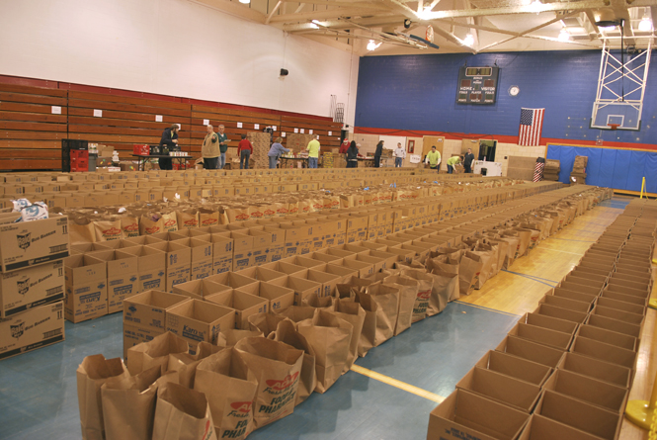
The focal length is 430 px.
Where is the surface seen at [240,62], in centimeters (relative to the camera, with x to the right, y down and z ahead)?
(-364, -650, 1770)

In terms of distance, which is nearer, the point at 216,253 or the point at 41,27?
the point at 216,253

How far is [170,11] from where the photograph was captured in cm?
1477

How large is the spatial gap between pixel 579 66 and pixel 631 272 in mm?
19552

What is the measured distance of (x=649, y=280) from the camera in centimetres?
424

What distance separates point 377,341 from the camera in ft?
11.4

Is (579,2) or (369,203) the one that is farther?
(579,2)

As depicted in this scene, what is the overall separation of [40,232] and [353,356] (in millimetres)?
2374

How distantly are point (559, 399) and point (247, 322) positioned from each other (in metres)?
1.76

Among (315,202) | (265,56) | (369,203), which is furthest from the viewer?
(265,56)

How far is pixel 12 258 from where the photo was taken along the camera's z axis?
2.84m

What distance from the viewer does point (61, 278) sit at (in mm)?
3168

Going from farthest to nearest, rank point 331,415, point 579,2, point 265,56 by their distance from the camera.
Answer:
point 265,56 > point 579,2 > point 331,415

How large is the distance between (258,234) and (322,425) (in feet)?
8.85

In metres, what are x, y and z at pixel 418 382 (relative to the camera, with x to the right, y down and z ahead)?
(0.64, 1.15, 3.04)

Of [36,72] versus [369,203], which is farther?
[36,72]

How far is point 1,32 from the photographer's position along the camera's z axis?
11039mm

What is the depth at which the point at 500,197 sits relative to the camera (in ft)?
38.0

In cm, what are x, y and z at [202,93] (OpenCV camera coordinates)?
(-484, -484, 1639)

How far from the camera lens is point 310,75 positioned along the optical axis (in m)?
21.6

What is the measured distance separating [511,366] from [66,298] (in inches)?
133

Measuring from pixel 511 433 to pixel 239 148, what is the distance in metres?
13.6

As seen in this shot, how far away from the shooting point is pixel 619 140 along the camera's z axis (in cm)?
2005
